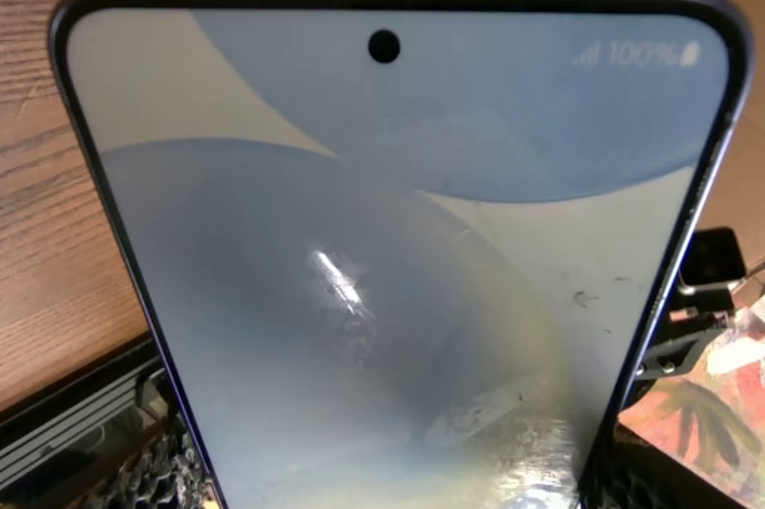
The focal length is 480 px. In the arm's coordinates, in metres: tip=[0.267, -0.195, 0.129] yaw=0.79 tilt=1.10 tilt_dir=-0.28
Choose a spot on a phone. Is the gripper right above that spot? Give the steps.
Phone: at (404, 175)
Going straight down, the gripper lands at: (396, 438)
Gap right in the picture ≈ 0.026 m
Gap up in the picture ≈ 0.044 m
Picture right, in the arm's axes = (cos(yaw), sin(yaw)) = (cos(0.79), sin(0.79)) = (0.704, 0.710)
Picture up, in the arm's axes = (-sin(yaw), cos(yaw)) = (-0.710, 0.704)
Move = gap right × picture right + gap up × picture up = 0.026 × (0.704, 0.710) + 0.044 × (-0.710, 0.704) = (-0.013, 0.049) m
New position = tip + move = (0.267, -0.195) + (-0.013, 0.049) = (0.254, -0.146) m
Length of the move = √((-0.013)² + 0.049²) = 0.051 m
Lined up (within 0.02 m)? 0.051 ≥ 0.02, so no
